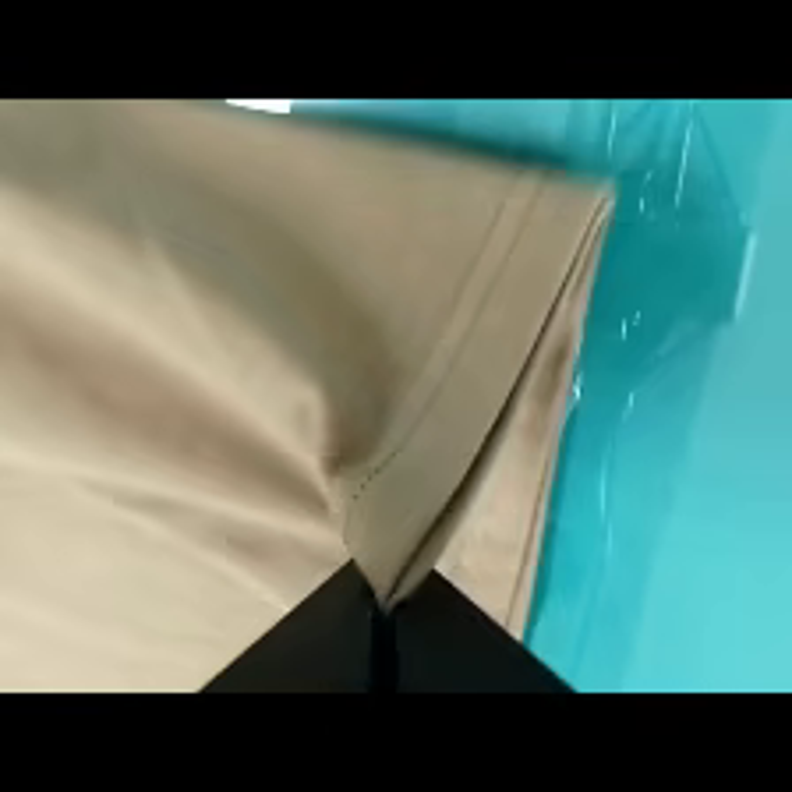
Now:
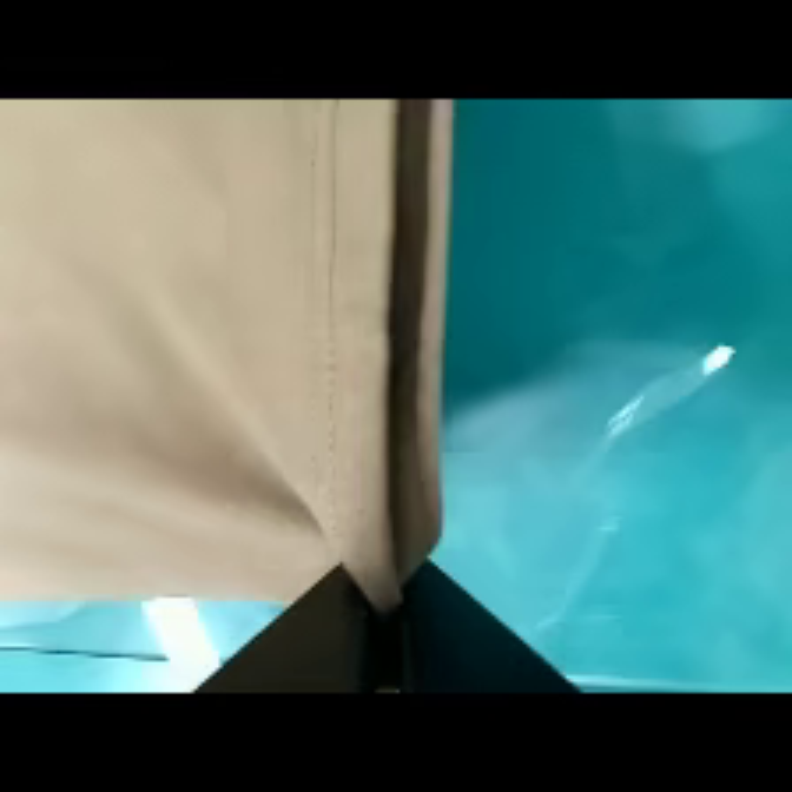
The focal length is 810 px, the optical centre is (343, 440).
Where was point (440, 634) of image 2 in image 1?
on the gripper
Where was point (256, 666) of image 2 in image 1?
on the gripper
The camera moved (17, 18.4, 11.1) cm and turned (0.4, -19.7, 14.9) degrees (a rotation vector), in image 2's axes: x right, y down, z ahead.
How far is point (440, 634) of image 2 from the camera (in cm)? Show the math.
Same point in image 1: it moves with the camera, so can't triangulate
Estimated depth ≈ 12.3 cm
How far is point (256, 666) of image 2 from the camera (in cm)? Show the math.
Same point in image 1: it moves with the camera, so can't triangulate
Estimated depth ≈ 10.9 cm
